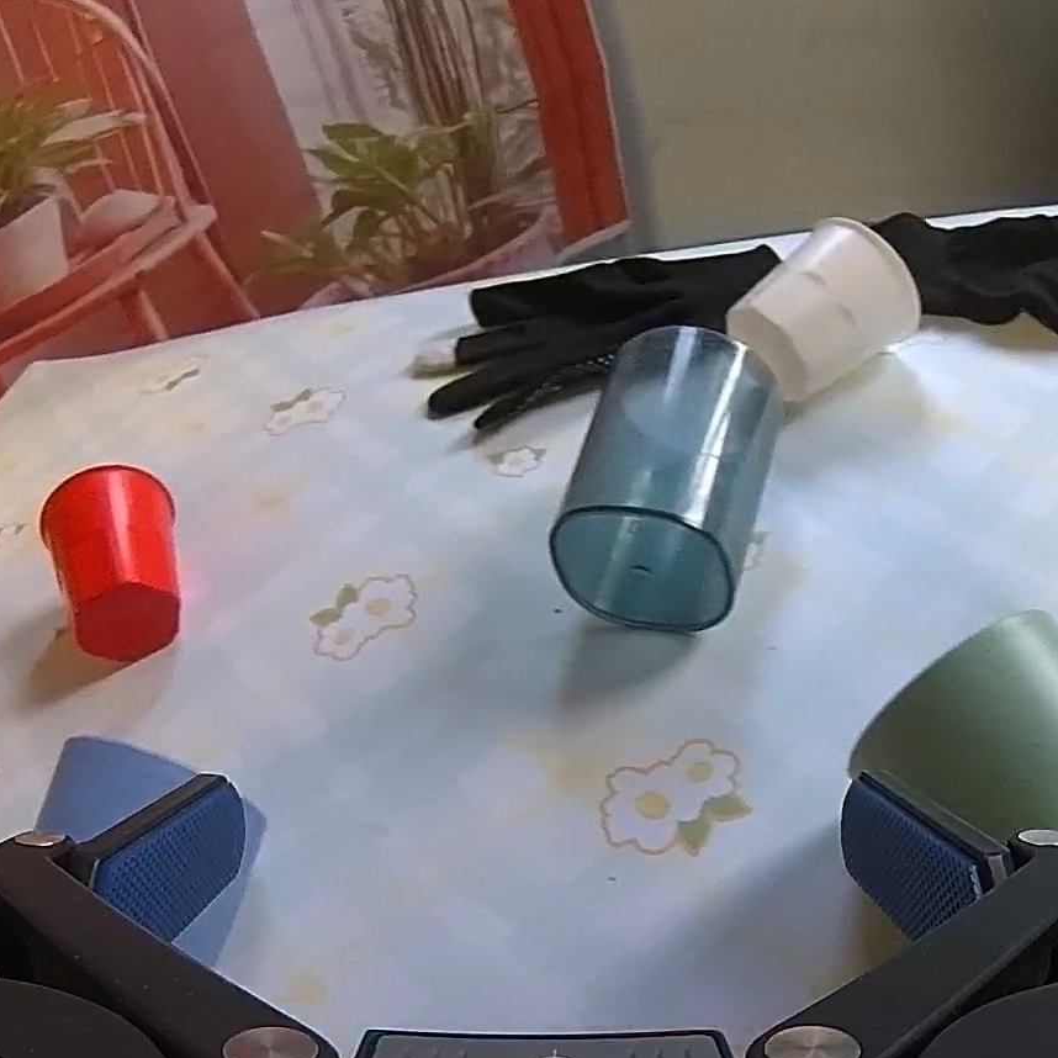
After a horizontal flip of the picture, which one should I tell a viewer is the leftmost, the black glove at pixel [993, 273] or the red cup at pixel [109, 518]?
the black glove
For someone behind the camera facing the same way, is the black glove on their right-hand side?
yes
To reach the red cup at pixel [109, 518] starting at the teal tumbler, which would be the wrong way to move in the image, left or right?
right
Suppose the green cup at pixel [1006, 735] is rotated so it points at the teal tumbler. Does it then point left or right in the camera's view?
left
